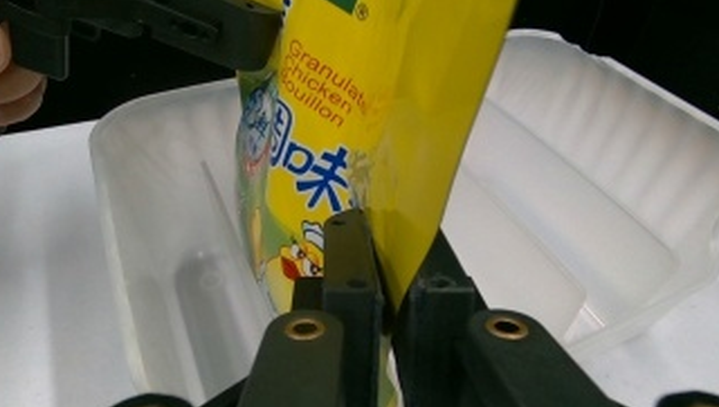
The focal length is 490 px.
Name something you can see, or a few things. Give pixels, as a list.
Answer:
- yellow pouch [389,91]
- translucent bin [625,192]

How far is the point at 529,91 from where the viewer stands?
0.278 metres

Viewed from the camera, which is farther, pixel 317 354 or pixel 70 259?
pixel 70 259

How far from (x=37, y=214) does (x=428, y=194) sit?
0.274 m

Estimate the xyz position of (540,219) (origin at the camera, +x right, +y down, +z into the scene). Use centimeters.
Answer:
(9.6, 0.9, 26.5)

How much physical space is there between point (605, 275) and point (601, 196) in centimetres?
3.9

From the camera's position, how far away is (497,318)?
0.236 feet

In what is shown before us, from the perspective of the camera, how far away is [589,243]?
0.237 m

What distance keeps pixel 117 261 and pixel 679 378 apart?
0.239 meters

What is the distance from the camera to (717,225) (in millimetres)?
212

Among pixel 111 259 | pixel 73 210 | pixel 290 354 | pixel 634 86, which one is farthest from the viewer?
pixel 73 210

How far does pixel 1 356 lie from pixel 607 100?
30.6 centimetres

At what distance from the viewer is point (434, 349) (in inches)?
2.97

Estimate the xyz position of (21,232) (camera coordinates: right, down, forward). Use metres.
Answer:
(-0.184, 0.016, 0.255)

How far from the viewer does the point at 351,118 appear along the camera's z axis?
0.330 ft

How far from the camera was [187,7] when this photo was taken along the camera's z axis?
15.6 centimetres

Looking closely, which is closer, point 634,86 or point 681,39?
point 634,86

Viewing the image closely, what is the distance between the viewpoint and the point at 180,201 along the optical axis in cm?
23.2
